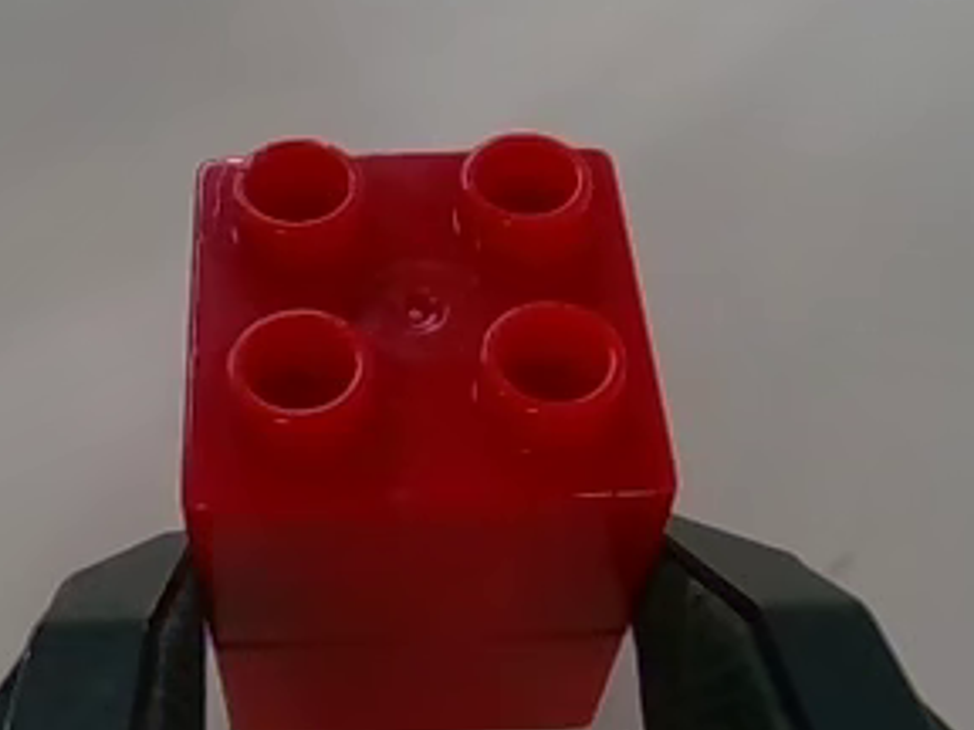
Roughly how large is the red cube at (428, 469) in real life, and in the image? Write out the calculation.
Real size ≈ 4.4 cm
Endpoints: (419, 152), (436, 727)
Size in pixels = √((436 − 419)² + (727 − 152)²) = 575 px
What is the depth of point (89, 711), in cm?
7.0
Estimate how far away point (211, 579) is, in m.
0.089
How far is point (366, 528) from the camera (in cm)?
8.4
